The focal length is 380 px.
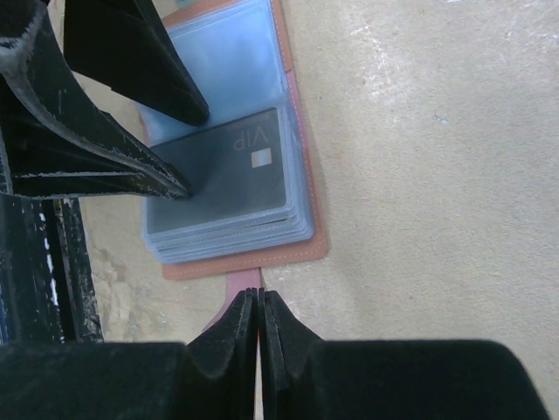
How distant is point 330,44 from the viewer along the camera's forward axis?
0.663 feet

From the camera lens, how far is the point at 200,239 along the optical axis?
201 mm

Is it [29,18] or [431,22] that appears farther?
[431,22]

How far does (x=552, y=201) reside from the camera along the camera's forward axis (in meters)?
0.17

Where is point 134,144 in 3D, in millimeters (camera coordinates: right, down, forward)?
(-60, -27, 155)

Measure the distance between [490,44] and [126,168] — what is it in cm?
17.4

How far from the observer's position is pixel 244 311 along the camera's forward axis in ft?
0.36

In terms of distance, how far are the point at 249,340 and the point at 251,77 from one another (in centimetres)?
15.0

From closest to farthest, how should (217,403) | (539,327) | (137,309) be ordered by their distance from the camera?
(217,403)
(539,327)
(137,309)

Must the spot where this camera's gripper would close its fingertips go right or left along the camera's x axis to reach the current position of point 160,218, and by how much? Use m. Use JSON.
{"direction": "left", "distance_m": 0.058}

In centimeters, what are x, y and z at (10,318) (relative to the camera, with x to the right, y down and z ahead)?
(-20.9, 8.4, 28.2)

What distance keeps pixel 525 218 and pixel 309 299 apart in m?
0.11

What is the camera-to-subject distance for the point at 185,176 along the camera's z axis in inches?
8.19

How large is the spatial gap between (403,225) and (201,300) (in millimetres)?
125

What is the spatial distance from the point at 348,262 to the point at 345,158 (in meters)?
0.05

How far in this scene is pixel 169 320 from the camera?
23.6 cm

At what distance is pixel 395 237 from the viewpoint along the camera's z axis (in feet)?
0.62

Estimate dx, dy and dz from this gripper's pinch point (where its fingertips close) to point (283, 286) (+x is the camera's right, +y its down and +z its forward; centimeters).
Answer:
(1.0, 1.4, 6.1)

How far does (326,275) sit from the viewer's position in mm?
201

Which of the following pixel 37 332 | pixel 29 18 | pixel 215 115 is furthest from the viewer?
pixel 37 332

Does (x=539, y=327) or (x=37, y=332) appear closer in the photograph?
(x=539, y=327)

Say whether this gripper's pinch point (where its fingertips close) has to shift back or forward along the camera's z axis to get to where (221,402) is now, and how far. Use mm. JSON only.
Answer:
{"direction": "back", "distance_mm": 101}

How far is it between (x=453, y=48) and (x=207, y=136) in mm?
129

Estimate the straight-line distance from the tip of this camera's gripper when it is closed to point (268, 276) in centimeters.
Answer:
6.5

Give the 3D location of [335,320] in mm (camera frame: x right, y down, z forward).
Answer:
(29, 58, 199)

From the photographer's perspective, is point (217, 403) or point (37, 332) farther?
point (37, 332)

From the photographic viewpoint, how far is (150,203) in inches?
8.36
